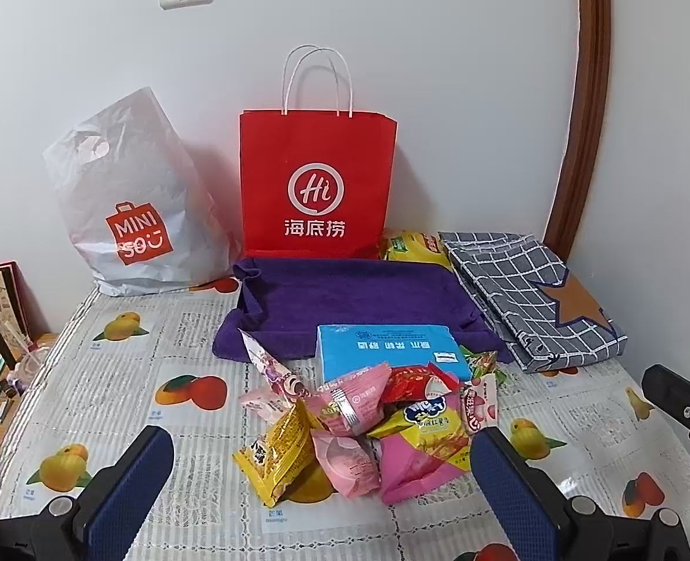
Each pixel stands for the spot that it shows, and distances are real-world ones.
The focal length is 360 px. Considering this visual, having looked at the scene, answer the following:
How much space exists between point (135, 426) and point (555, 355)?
0.522 meters

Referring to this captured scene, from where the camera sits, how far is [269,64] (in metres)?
0.515

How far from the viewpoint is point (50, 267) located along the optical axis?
0.596 m

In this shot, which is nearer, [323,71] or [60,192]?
[60,192]

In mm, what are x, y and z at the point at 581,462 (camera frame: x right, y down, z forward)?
(271, 190, 296)

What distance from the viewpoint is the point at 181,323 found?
461 mm

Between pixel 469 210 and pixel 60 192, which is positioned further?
pixel 469 210

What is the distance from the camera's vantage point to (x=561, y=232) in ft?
2.416

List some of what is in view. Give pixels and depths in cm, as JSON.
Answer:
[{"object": "blue tissue box", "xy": [390, 351], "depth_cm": 35.6}, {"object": "grey checked cloth", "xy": [533, 294], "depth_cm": 57.9}, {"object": "purple fabric tray", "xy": [352, 294], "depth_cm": 55.7}, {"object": "red paper bag", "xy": [317, 178], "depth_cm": 52.8}, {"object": "yellow packet", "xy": [409, 246], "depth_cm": 64.5}, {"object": "white Miniso bag", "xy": [131, 213], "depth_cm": 44.8}]

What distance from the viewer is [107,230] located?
0.456 m

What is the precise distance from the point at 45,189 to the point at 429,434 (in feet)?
2.564

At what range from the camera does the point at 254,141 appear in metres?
0.481

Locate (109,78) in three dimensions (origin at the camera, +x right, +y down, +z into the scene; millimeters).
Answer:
(-397, -375, 453)

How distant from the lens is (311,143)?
0.497m

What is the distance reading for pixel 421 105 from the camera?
0.596m

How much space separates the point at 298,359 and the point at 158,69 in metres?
0.533

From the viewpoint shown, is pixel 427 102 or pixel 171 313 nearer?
pixel 171 313

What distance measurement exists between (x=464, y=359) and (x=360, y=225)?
290 mm
